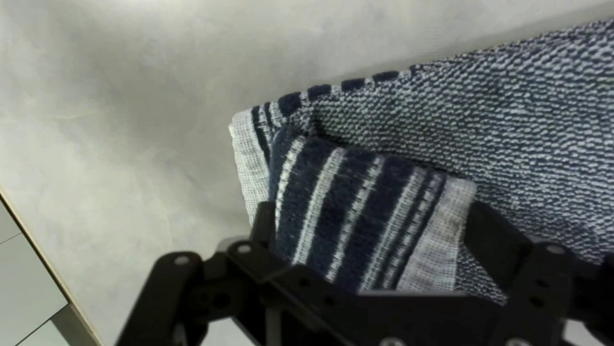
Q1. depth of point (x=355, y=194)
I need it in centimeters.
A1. 17.4

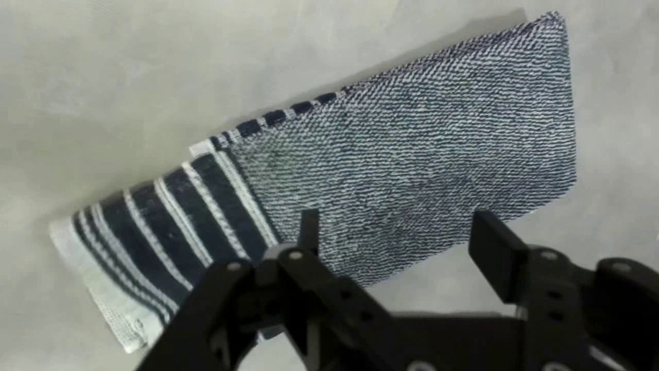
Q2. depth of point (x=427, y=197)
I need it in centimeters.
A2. 30.8

